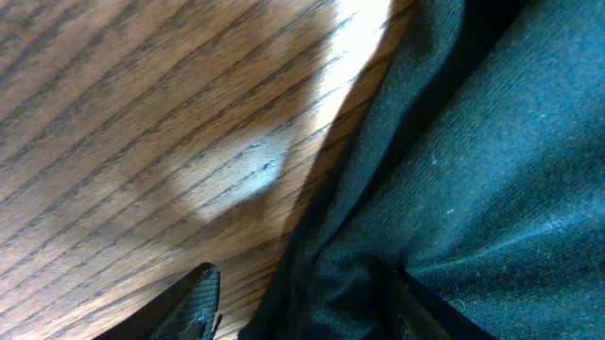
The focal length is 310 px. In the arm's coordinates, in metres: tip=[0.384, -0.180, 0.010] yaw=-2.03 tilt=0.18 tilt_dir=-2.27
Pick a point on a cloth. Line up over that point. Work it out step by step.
Cloth: at (460, 201)
Spot straight below the gripper: (296, 259)
Gap right in the picture ≈ 0.050 m
Gap up in the picture ≈ 0.023 m
Picture right, in the arm's axes = (cos(yaw), sin(yaw)) = (cos(-2.03), sin(-2.03)) = (-0.443, -0.896)
Picture up, in the arm's axes = (-sin(yaw), cos(yaw)) = (0.896, -0.443)
Move = gap right * picture right + gap up * picture up = 0.050 * (-0.443, -0.896) + 0.023 * (0.896, -0.443) = (-0.002, -0.055) m
New position = tip + move = (0.384, -0.180) + (-0.002, -0.055) = (0.382, -0.235) m
Distance to move = sqrt((-0.002)^2 + (-0.055)^2) = 0.055 m
Lined up to begin with (within 0.02 m)? 0.055 >= 0.02, so no
